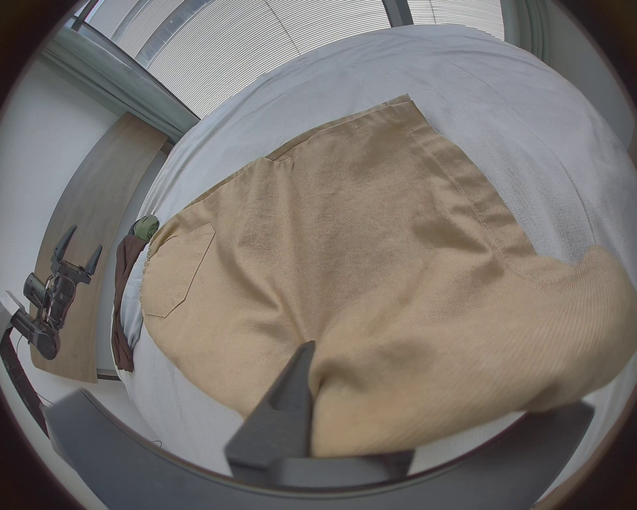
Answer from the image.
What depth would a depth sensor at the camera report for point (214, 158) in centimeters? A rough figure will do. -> 32 centimetres
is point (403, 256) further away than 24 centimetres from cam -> nope
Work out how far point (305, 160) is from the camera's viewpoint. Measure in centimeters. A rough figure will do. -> 17 centimetres
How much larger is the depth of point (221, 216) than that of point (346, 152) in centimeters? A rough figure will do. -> 5 centimetres
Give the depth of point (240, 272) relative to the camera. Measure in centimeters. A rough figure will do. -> 14 centimetres
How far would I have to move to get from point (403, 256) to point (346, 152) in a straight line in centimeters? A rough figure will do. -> 11 centimetres
